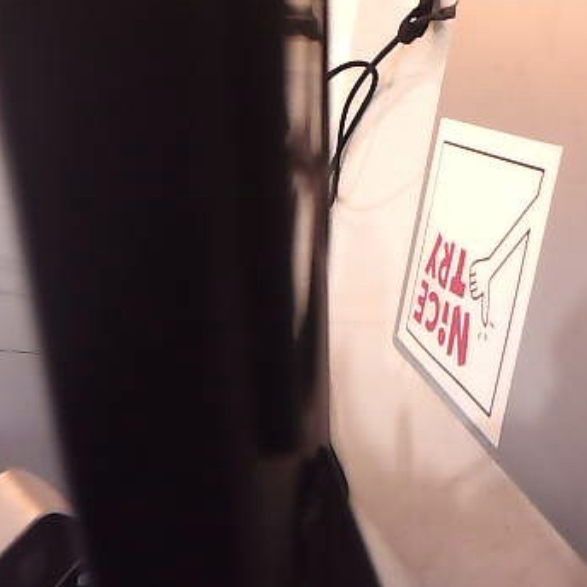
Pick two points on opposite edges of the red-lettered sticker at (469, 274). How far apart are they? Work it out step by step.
Actual size ≈ 9.2 cm
Endpoints: (443, 394), (501, 132)
Size in pixels = √((501 - 443)² + (394 - 132)²) = 268 px
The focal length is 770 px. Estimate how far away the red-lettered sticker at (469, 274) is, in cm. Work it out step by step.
Depth = focal length × actual size / size in pixels = 770 × 9.2 / 268 = 26.4 cm
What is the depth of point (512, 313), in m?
0.231
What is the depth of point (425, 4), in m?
0.382
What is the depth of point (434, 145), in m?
0.306
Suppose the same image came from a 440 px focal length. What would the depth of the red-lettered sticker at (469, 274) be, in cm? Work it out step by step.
Depth = focal length × actual size / size in pixels = 440 × 9.2 / 268 = 15.1 cm
